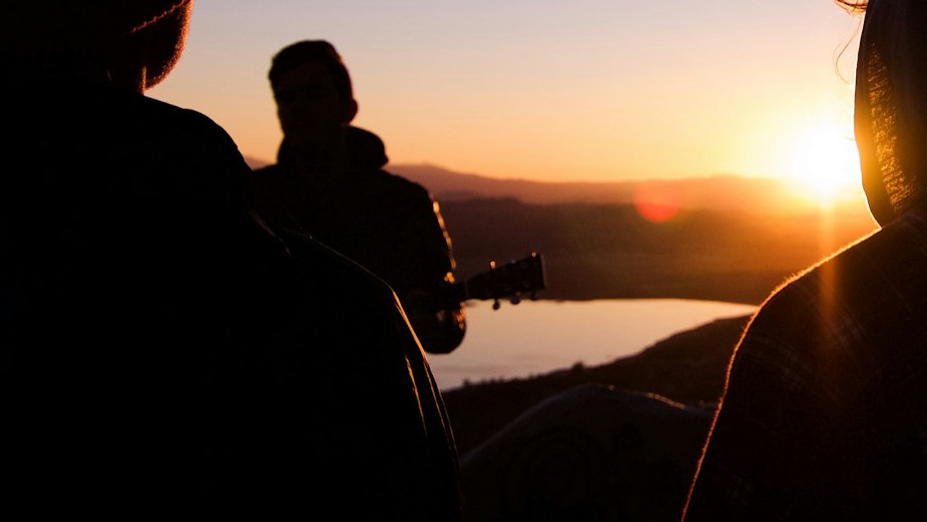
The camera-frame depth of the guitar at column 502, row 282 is 3.75 m.
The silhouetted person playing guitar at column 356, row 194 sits 3.44 m from the camera.
